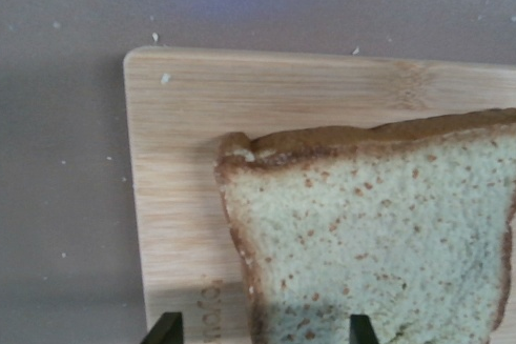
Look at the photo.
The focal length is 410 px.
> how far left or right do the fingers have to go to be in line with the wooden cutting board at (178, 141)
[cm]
left by 3 cm
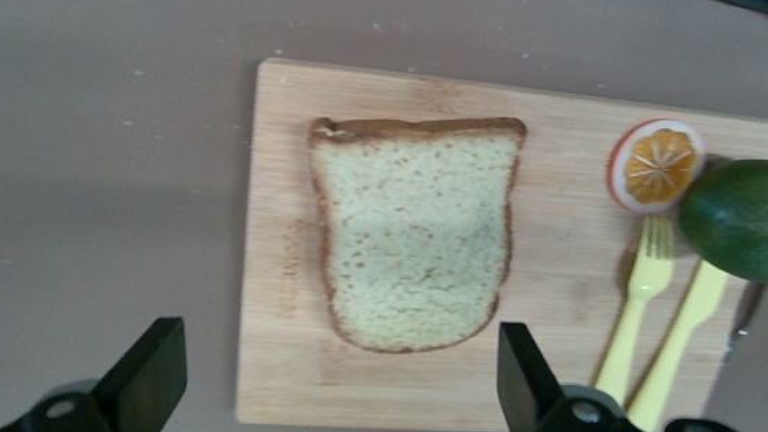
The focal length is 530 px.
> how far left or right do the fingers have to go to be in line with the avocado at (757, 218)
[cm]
right by 20 cm
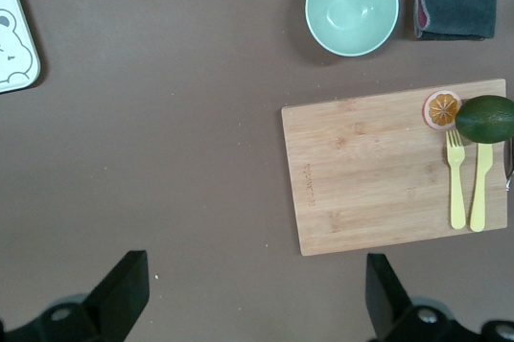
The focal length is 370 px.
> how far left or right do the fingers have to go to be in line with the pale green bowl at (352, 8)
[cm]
right by 11 cm
